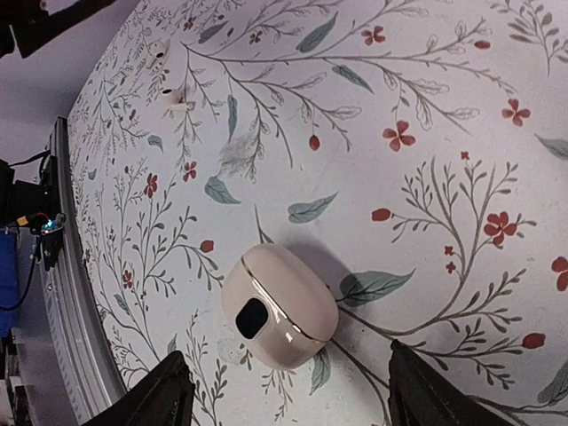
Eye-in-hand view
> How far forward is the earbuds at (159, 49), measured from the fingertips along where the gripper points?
0.249 metres
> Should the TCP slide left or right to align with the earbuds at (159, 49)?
Left
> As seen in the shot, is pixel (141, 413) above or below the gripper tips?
Below
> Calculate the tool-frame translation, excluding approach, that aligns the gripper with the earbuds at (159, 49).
0.130 metres left / 0.126 metres up
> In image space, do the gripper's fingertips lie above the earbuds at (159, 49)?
No
